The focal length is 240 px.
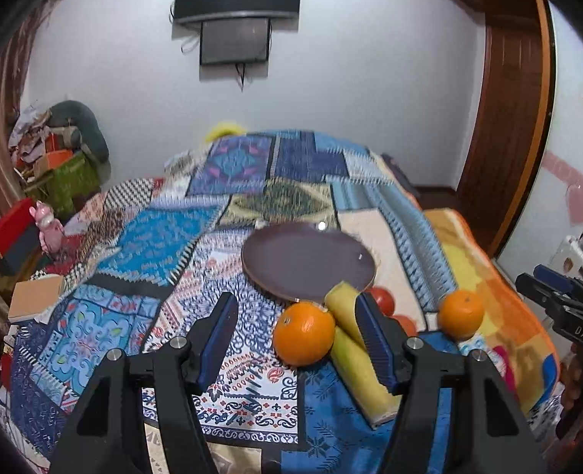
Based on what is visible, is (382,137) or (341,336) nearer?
(341,336)

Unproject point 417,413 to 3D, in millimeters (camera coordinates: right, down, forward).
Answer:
(32, 46, 41)

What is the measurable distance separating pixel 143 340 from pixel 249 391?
0.428 feet

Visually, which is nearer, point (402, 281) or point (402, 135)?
point (402, 281)

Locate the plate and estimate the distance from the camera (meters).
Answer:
(308, 261), 0.349 meters

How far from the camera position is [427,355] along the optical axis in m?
0.06

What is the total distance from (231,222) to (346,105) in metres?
1.35

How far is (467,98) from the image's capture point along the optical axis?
140.1 centimetres

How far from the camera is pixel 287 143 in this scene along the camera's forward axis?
694mm

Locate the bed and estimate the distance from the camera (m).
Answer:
(162, 243), 0.368 m

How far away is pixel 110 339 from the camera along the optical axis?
0.20 meters

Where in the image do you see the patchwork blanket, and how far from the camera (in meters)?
(236, 161), 0.611 meters

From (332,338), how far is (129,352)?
8.63 inches

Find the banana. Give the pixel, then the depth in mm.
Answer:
(355,349), 199 mm

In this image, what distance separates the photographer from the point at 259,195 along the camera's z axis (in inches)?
20.87

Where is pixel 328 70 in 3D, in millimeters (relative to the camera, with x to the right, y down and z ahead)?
(228, -1051, 1202)

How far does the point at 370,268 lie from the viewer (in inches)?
12.89

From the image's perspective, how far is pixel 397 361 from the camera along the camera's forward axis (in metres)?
0.07

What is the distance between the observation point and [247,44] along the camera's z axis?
37.86 inches

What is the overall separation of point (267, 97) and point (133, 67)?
2.996ft

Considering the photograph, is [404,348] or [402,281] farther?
[402,281]
